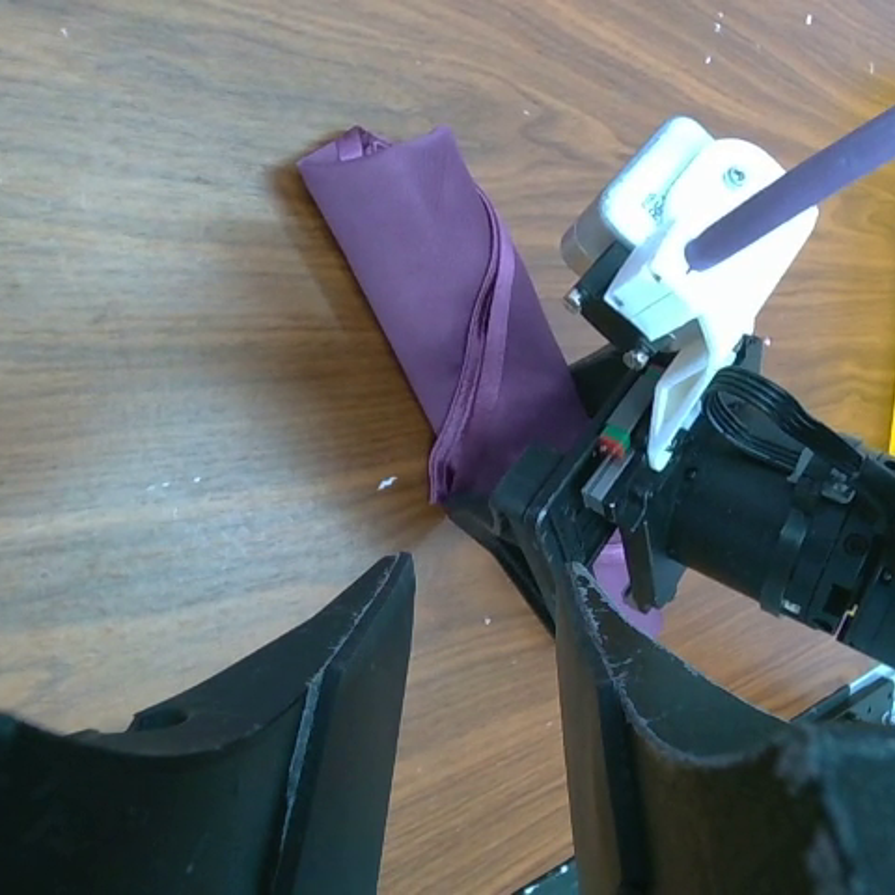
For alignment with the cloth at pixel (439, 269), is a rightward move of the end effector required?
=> no
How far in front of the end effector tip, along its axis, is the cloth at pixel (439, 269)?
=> Close to 15 centimetres.
